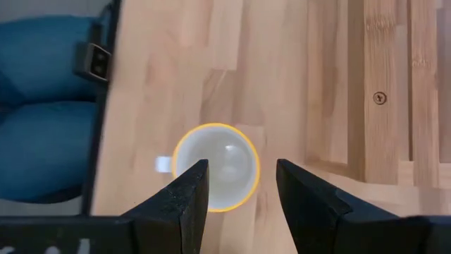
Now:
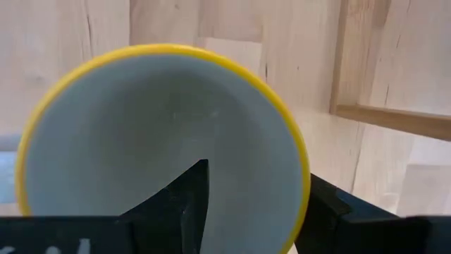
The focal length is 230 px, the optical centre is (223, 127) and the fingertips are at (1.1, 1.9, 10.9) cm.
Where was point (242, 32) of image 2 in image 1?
[253, 120]
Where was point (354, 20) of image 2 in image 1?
[313, 111]
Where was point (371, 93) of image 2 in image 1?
[330, 153]
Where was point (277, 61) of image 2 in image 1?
[272, 135]
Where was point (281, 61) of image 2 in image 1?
[274, 135]
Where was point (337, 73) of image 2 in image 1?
[306, 141]
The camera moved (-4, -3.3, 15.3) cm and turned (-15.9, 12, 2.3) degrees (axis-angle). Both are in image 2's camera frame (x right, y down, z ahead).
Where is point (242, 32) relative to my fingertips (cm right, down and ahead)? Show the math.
Same point in image 1: (253, 120)
Lens distortion: small
Corrected for the turn = (253, 120) rotated by (15.9, -12, -2.3) degrees = (203, 54)
Parallax in x = 203 - 242 = -39 px
Pixels from centre = 203 - 223 = -20 px
Depth = (focal length · move right - pixels from centre · move ahead) / parallax = (230 · (-4) - (-20) · 15.3) / (-39) = (-920 - (-306)) / (-39) = -614 / (-39) = 15.7 cm
Right of the camera = (x - centre x) · depth / focal length = (242 - 223) · 15.7 / 230 = 1.3 cm
Down from the camera = (y - centre y) · depth / focal length = (32 - 127) · 15.7 / 230 = -6.5 cm
Offset = (right, down, depth) - fingertips = (1.3, -6.5, 15.7) - (1.1, 1.9, 10.9) = (0.2, -8.4, 4.8) cm
Between the fingers? no
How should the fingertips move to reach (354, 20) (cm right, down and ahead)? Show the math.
Same point in image 1: (313, 111)
Lens distortion: small
Corrected for the turn = (313, 111) rotated by (15.9, -12, -2.3) degrees = (262, 44)
Parallax in x = 262 - 354 = -92 px
Pixels from centre = 262 - 223 = 39 px
Depth = (focal length · move right - pixels from centre · move ahead) / parallax = (230 · (-4) - 39 · 15.3) / (-92) = (-920 - 596.7) / (-92) = -1516.7 / (-92) = 16.5 cm
Right of the camera ≈ 9.6 cm
Down from the camera ≈ -7.8 cm
Offset = (right, down, depth) - fingertips = (9.6, -7.8, 16.5) - (1.1, 1.9, 10.9) = (8.5, -9.7, 5.6) cm
Between the fingers? no
